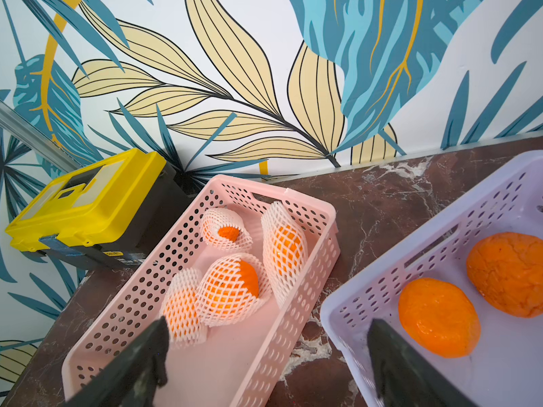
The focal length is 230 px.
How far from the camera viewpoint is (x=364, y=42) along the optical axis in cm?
30.0

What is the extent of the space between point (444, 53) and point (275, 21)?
220 mm

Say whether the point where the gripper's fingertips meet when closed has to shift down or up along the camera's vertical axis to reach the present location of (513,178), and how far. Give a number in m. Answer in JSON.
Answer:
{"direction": "up", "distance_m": 0.071}

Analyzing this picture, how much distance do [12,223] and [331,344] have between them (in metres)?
0.650

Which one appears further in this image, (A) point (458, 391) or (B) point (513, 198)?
(B) point (513, 198)

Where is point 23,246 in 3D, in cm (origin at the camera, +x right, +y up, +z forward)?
(-51.0, -8.3, 45.6)

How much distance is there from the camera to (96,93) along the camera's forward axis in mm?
436

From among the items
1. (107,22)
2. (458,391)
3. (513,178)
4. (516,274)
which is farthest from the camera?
(107,22)

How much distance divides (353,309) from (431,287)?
75mm

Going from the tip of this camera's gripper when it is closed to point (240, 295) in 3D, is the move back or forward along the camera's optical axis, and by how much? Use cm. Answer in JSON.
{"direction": "forward", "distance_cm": 19.1}

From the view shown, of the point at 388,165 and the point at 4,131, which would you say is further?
the point at 4,131

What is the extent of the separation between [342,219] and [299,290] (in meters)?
0.151

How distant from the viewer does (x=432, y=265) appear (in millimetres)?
253

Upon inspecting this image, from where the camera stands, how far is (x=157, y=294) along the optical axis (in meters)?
0.387

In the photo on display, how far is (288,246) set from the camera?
11.46 inches

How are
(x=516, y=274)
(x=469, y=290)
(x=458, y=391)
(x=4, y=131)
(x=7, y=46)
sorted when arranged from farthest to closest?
(x=4, y=131)
(x=7, y=46)
(x=469, y=290)
(x=516, y=274)
(x=458, y=391)

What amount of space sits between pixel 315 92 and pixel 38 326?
30.93 inches

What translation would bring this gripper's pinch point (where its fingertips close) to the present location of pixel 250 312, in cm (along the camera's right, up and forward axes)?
(-2.6, -8.4, 20.6)

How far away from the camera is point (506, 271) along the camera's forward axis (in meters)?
0.197

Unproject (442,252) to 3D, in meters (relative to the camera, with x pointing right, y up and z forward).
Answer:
(0.180, -0.048, 0.247)

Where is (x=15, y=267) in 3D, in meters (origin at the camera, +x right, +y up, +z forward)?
(-0.589, -0.136, 0.510)

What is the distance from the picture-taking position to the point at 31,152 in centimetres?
55.2

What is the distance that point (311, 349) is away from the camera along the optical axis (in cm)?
27.2

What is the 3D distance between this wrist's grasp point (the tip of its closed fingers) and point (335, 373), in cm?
20.9

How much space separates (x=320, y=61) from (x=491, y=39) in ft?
0.648

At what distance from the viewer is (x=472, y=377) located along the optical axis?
209 mm

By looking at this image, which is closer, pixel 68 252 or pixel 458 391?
pixel 458 391
